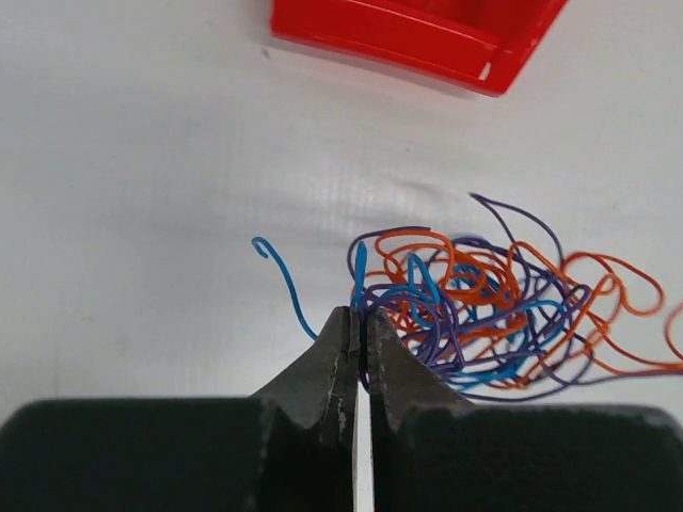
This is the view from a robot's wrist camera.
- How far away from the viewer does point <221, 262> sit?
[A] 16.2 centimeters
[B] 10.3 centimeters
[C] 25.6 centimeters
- [C]
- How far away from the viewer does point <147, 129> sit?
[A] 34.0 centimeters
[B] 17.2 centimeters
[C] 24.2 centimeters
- [C]
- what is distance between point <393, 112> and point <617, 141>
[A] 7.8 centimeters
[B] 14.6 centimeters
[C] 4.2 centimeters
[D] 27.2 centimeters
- [B]
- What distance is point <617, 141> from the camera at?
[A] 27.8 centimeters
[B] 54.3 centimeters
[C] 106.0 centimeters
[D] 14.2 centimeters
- [A]
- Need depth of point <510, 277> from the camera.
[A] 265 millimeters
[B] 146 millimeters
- [A]
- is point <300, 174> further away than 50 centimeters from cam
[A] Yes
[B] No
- [B]
